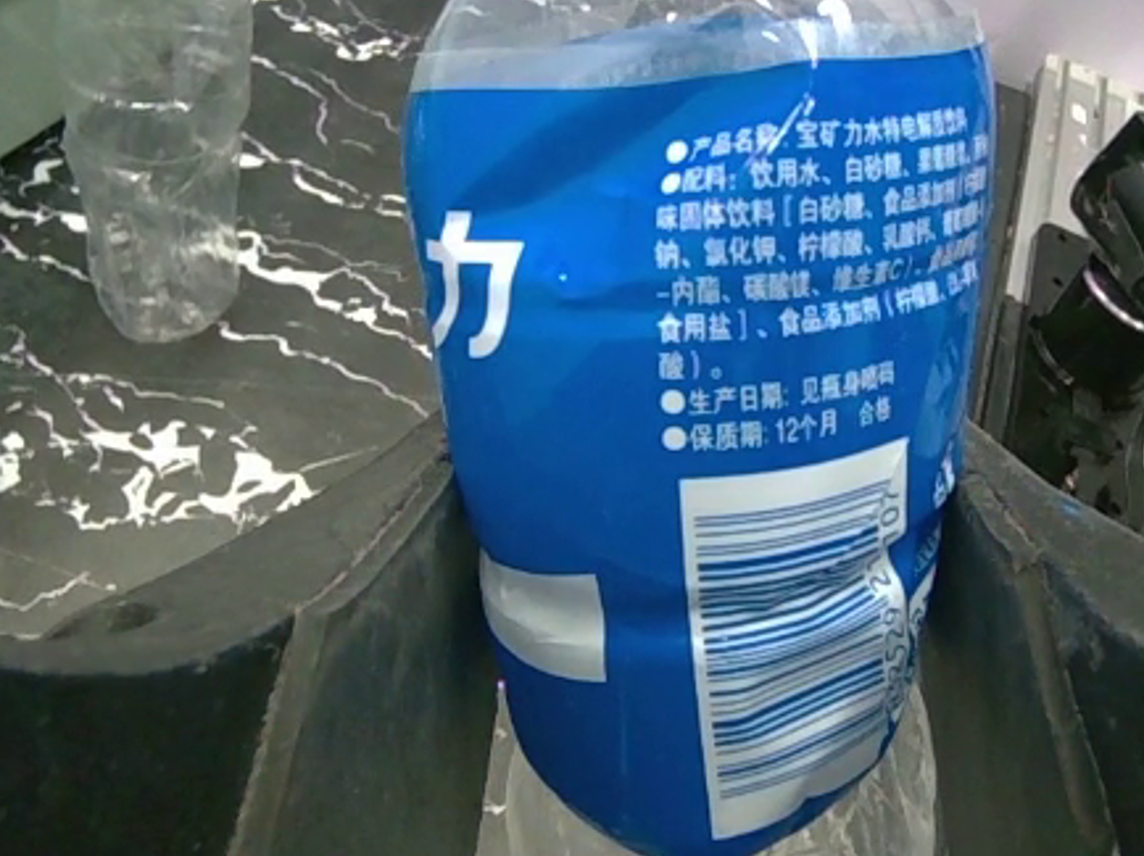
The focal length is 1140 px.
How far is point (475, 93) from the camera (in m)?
0.10
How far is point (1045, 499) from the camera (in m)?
0.10
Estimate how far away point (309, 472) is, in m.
0.43
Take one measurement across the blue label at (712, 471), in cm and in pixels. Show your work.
Physical size ~ 4.5 cm
Endpoints: (464, 492), (958, 451)
Size in pixels = sqrt((958 - 464)**2 + (492 - 451)**2) = 496 px
